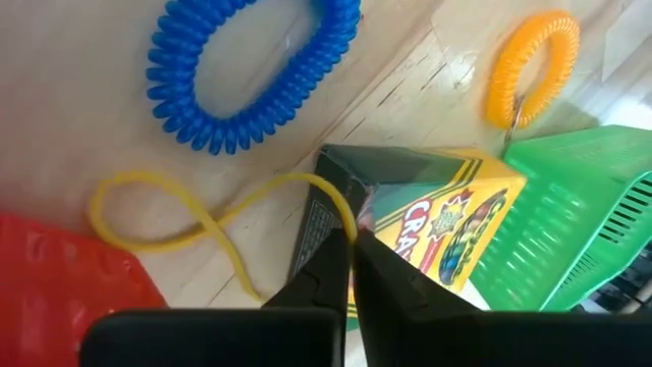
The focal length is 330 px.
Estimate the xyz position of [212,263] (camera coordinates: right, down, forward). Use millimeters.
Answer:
(-40, 28, 117)

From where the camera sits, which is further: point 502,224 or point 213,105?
point 502,224

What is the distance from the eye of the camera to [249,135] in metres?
0.093

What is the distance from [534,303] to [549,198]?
5.6 centimetres

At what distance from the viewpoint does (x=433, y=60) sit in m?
0.120

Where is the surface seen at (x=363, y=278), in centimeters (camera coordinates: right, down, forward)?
(1.0, 2.4, 8.6)

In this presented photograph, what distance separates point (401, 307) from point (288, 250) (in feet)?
0.257

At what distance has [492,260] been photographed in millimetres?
193

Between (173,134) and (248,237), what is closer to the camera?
(173,134)

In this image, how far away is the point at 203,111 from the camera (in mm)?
85

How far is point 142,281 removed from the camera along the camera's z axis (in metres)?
0.092

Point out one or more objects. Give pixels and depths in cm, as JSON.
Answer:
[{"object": "red tray", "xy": [61, 267], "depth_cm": 7.5}]

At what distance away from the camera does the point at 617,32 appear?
0.577 ft

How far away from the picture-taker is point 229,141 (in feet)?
0.297

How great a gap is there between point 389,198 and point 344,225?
16 millimetres

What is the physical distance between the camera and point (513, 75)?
0.140 meters

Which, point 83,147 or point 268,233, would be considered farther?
point 268,233

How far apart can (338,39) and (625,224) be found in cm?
27.9
